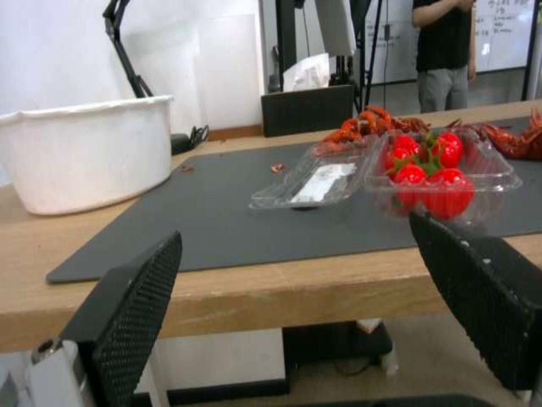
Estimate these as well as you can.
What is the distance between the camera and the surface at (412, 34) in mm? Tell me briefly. About 2366 mm from the camera.
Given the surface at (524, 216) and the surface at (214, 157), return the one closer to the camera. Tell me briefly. I'd say the surface at (524, 216).
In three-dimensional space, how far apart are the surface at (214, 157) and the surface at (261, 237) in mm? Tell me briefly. Estimated: 345 mm.
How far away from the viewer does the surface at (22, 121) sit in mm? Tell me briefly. Its depth is about 285 mm.
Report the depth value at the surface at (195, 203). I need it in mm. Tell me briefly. Estimated at 315 mm.
